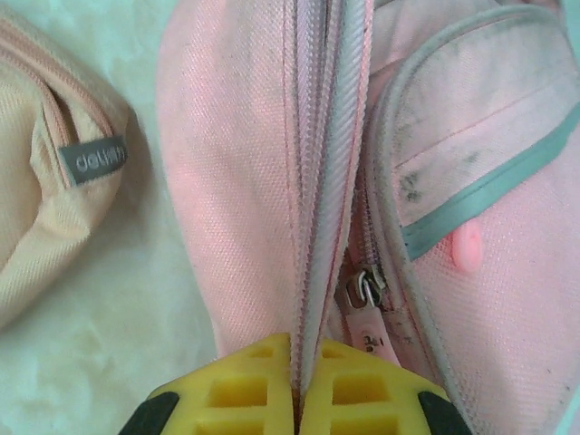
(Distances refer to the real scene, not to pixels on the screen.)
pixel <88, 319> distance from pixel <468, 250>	5.4 inches
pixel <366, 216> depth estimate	4.3 inches
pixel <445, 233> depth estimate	4.8 inches
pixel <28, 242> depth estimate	4.1 inches
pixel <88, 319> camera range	5.0 inches
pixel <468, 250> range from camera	4.9 inches
